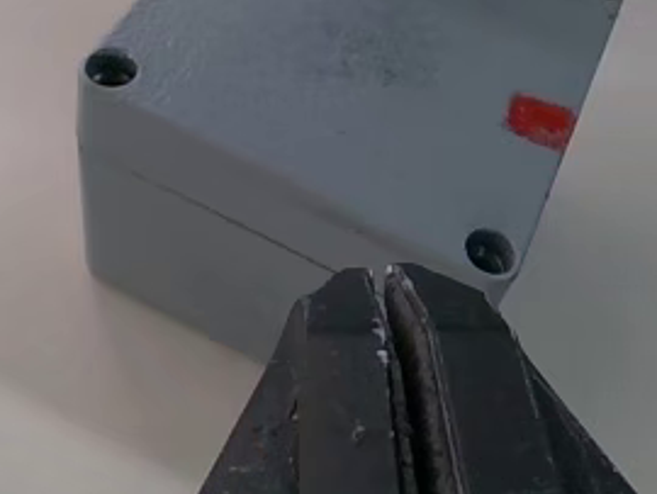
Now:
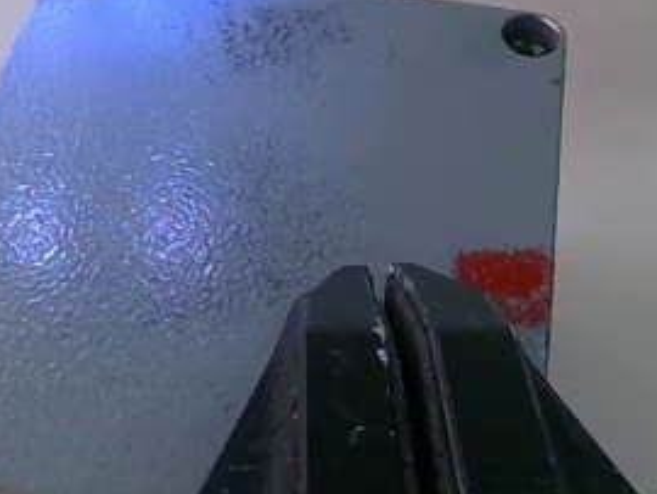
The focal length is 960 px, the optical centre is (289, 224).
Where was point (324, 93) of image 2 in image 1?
out of view
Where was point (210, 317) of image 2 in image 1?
[342, 78]
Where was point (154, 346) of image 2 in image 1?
[302, 83]
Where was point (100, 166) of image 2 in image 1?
out of view
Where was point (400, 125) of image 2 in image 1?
[496, 10]
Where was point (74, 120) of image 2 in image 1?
out of view
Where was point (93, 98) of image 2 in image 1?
out of view
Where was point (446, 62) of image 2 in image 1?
out of view
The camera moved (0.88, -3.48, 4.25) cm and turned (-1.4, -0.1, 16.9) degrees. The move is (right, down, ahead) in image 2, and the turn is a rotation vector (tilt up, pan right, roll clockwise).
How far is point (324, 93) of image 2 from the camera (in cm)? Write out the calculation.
Same point in image 1: out of view, so can't triangulate
Depth by eye ≈ 11.2 cm
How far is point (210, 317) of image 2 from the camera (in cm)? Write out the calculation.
Same point in image 1: (342, 78)
Lens distortion: small
With the camera's turn undone = (342, 78) rotated by (1.4, 0.1, -16.9) degrees = (296, 45)
Shift in y = 45 - 317 = -272 px
Pixels from centre = 45 - 224 = -179 px
Depth = (focal length * move down - pixels from centre * move ahead) / shift = (960 * (-3.48) - (-179) * 4.25) / (-272) = (-3340.8 - (-760.75)) / (-272) = -2580.05 / (-272) = 9.5 cm
